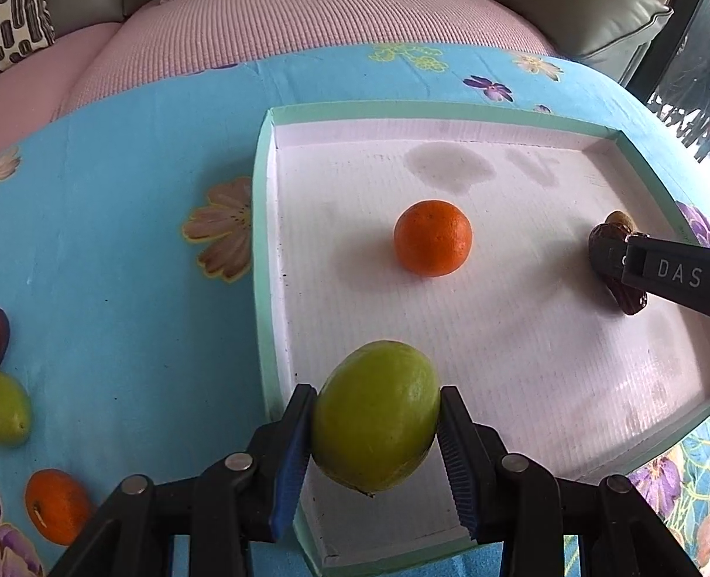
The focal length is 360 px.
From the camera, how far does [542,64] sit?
0.34 m

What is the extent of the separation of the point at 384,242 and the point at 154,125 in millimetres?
207

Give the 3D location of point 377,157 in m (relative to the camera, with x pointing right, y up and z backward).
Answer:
(0.013, 0.082, -0.214)

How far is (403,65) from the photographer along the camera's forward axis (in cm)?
28.6

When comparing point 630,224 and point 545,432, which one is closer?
point 545,432

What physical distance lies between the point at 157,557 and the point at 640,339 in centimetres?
24.1

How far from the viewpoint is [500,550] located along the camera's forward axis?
0.11 m

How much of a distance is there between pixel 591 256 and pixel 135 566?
22.9 cm

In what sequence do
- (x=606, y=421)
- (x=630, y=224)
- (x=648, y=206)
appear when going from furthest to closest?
(x=648, y=206)
(x=630, y=224)
(x=606, y=421)

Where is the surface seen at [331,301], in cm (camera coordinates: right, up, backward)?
(-1.1, -0.6, -16.4)

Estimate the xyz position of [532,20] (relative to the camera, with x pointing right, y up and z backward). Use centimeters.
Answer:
(29.9, 47.2, -43.8)

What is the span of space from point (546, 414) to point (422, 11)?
0.49 metres

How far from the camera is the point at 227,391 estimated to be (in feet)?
0.47

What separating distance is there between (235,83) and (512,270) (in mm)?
259

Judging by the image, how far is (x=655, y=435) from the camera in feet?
0.44

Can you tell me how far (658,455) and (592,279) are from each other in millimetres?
111

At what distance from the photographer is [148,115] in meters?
0.23

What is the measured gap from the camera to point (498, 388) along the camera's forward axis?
0.15 metres

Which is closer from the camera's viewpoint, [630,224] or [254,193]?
[254,193]

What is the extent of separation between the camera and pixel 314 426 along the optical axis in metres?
0.10

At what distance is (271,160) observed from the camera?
0.620 ft

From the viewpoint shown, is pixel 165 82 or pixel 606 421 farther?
pixel 165 82

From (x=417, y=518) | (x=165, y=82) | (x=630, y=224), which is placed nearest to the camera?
(x=417, y=518)
